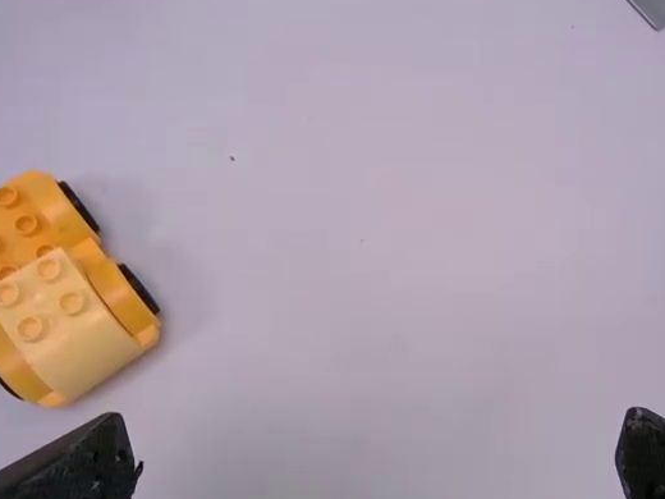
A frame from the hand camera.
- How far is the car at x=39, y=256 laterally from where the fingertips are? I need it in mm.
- Left 139 millimeters
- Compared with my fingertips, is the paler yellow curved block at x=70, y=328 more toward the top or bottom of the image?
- Top
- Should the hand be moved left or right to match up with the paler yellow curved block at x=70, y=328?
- Left
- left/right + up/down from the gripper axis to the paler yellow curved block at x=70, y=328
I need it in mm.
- Left 114 millimeters, down 33 millimeters
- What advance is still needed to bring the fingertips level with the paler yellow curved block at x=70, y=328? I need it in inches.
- 3 inches
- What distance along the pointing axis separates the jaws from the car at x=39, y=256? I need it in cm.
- 11 centimeters
